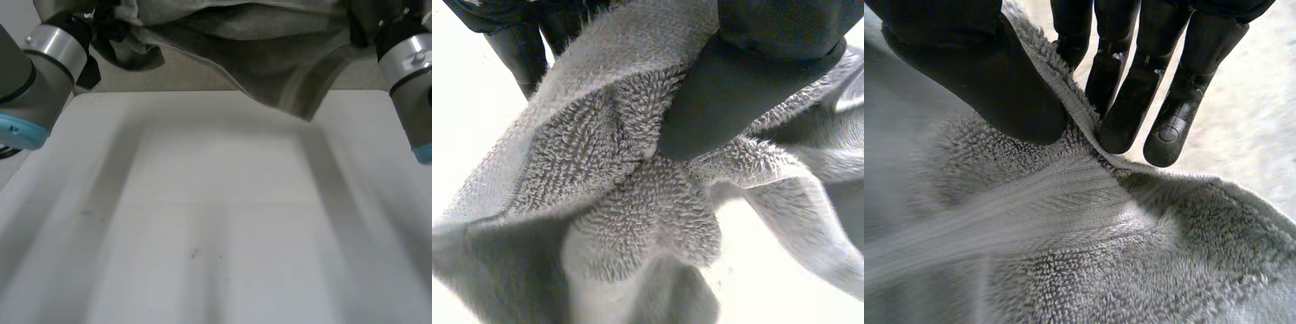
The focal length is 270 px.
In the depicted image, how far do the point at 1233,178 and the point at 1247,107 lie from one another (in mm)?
179

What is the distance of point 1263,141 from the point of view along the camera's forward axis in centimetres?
58.6

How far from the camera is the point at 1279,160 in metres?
0.572

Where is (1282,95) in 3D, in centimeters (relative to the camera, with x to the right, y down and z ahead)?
(47.4, -14.9, 61.1)

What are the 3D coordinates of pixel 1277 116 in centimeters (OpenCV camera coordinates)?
(45.6, -9.7, 60.1)

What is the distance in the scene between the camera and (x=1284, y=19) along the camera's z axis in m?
0.673

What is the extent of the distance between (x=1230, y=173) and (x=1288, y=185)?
0.391 feet

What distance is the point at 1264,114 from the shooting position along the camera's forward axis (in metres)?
0.605

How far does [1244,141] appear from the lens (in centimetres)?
58.9

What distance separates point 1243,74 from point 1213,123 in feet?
0.511

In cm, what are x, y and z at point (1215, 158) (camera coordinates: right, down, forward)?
(30.4, -0.3, 58.2)

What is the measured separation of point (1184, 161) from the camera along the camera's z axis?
0.582 m

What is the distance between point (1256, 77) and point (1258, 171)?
0.768ft

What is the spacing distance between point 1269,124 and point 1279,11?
321 mm

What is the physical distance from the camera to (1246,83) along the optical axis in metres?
0.627

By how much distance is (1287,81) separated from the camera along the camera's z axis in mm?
620

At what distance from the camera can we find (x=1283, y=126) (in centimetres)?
59.5
